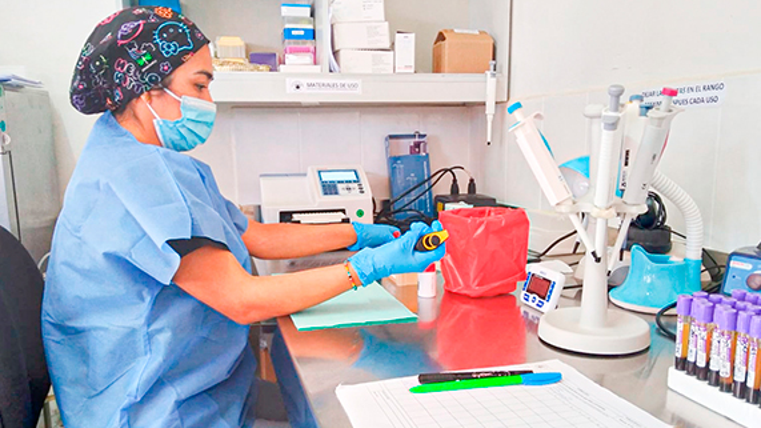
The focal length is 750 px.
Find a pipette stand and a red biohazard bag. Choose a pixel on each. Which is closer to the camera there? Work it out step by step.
Pipette stand: pixel (599, 208), depth ≈ 96.4 cm
Red biohazard bag: pixel (484, 250), depth ≈ 116.4 cm
Comparison: 96.4 < 116.4
Closer to the camera: pipette stand
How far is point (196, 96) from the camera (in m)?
1.18
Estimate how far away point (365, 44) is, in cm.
168.5
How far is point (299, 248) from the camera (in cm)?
143.4
